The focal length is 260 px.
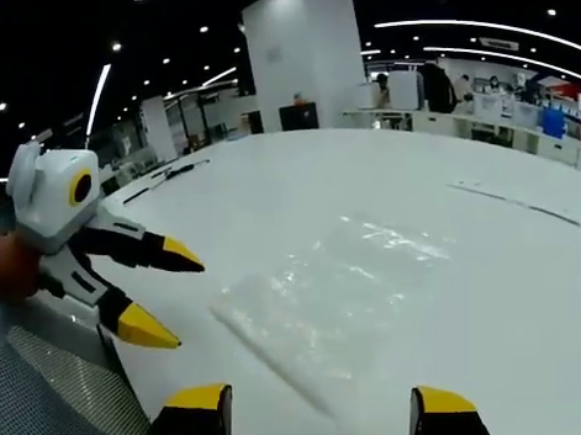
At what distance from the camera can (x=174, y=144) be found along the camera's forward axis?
4948 mm

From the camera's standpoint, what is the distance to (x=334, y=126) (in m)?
2.482

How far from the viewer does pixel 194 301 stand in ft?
0.914

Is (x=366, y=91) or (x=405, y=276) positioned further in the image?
(x=366, y=91)

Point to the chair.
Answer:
(35, 428)

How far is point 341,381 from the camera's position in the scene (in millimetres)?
159

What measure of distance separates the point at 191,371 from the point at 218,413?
150mm

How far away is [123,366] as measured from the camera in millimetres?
201

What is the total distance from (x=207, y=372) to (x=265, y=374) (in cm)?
5.4

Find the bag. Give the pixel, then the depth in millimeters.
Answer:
[337,292], 247 millimeters

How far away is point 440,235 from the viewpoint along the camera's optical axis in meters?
0.297

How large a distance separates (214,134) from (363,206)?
5593 millimetres

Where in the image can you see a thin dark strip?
[548,212]

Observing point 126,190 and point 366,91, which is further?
point 366,91

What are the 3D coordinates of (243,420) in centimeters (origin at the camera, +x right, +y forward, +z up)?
(-3.9, 14.3, -14.2)

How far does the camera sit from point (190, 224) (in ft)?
1.613

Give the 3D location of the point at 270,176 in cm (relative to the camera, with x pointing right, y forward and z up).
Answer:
(-5.2, 66.8, 10.6)

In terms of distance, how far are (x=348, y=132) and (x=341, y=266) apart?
101.9 cm

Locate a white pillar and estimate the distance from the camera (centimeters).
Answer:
(300, 58), 223.3 centimeters

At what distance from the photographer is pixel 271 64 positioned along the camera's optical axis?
2.446 m

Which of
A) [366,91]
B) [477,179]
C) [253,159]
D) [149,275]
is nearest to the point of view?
[149,275]
